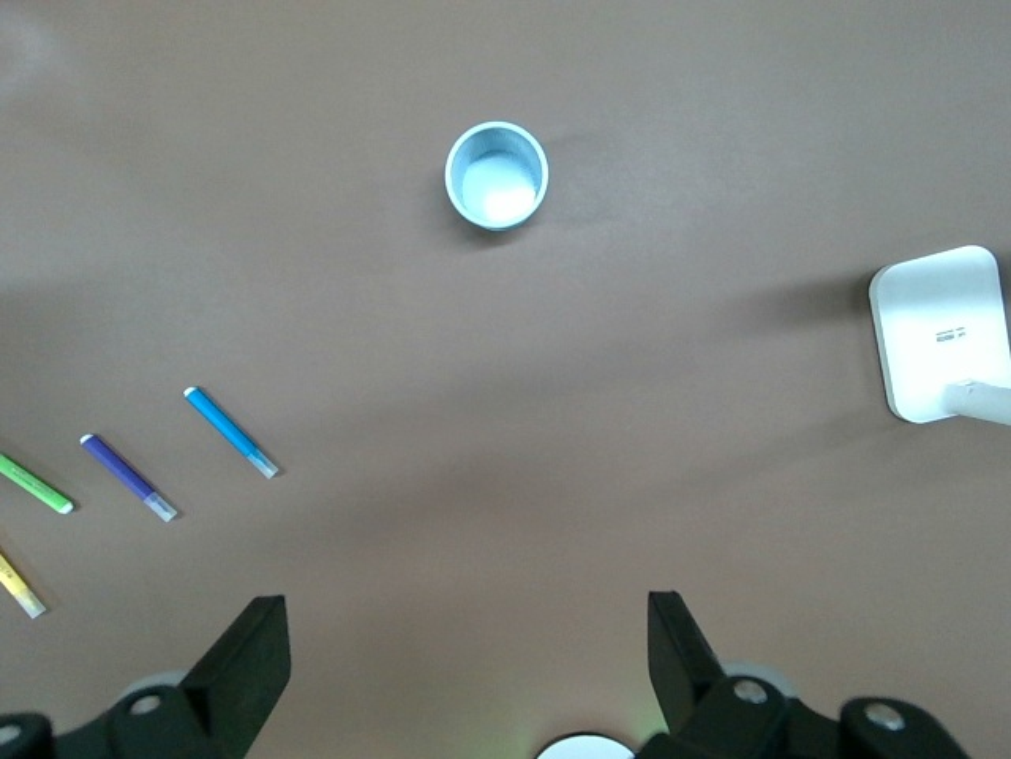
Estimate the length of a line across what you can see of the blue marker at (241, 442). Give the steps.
Physical size ≈ 13.2 cm
Edge pixels: (188, 389), (274, 475)
Size in the image = sqrt((274 - 188)^2 + (475 - 389)^2) = 122 px
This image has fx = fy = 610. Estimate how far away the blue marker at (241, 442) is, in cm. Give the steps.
Depth = focal length * physical size / size in the image = 610 * 13.2 / 122 = 66.0 cm
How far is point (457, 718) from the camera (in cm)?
72.5
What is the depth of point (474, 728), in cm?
72.6
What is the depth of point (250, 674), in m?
0.127
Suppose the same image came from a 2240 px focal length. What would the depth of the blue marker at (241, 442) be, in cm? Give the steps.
Depth = focal length * physical size / size in the image = 2240 * 13.2 / 122 = 242.4 cm
